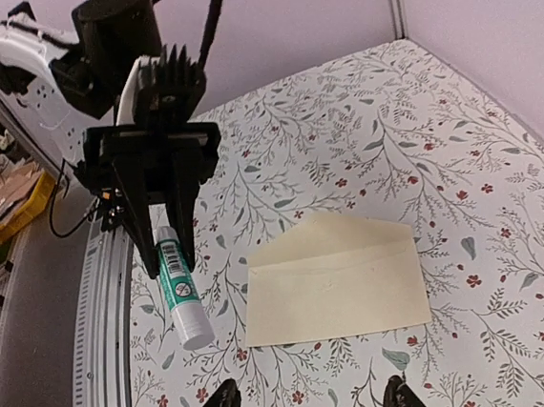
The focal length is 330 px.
Prompt: In the OpenGL convention, where the camera looks down the negative z axis, which object has a z value nearer to zero, the envelope at column 340, row 275 or the barcode at column 173, row 258?
Response: the barcode

Prompt: Were both items moved onto the same ray from the camera without changing their distances, which would be the occluder, the envelope at column 340, row 275 or the glue stick at column 192, row 323?
Response: the glue stick

Prompt: Seen from the reverse side of a transparent slide of this photo, which side of the glue stick at column 192, row 323 is the envelope at column 340, row 275 on: left or right?
Response: left

Prompt: Suppose the envelope at column 340, row 275 got nudged directly toward the glue stick at column 192, row 323. Would it move to the left or right in the image?
Response: left

